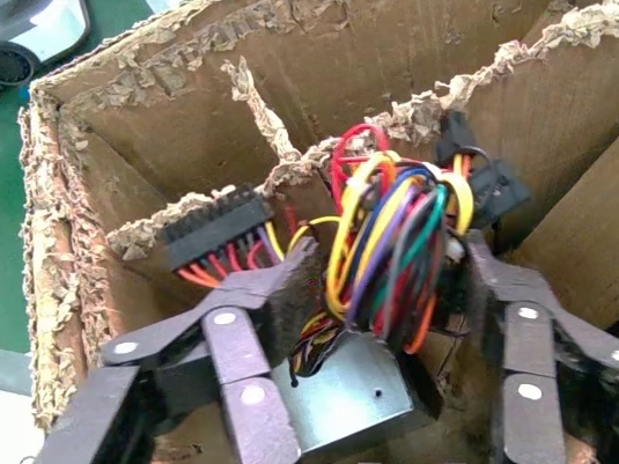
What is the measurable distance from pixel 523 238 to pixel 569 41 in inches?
6.10

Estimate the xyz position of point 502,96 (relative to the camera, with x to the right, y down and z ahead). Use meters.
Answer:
(0.081, -0.057, 0.206)

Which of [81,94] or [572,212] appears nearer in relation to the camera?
[81,94]

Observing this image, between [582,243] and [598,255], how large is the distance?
1.2cm

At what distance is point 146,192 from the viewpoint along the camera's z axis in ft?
0.899

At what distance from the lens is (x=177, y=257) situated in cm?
17.4

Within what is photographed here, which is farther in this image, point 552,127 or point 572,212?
point 572,212

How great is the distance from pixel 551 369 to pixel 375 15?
217 millimetres

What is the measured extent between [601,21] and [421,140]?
0.087 metres

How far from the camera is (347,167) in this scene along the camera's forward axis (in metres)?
0.181

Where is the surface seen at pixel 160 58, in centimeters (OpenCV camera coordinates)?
(-6.8, -8.0, 23.9)

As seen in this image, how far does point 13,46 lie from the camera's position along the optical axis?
1646 millimetres

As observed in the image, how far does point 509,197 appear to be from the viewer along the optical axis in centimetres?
15.3

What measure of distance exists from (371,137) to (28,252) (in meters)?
0.131

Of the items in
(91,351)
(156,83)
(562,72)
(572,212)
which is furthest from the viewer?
(572,212)

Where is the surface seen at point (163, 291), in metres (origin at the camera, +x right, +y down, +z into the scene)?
(-0.064, 0.026, 0.229)

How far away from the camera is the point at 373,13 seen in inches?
10.09

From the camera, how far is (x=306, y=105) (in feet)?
0.942

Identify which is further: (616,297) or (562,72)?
(616,297)

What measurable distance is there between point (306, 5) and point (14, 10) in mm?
1718

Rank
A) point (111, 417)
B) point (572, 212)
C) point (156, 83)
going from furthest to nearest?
point (572, 212), point (156, 83), point (111, 417)

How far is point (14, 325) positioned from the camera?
1.356m

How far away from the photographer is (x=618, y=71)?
8.83 inches
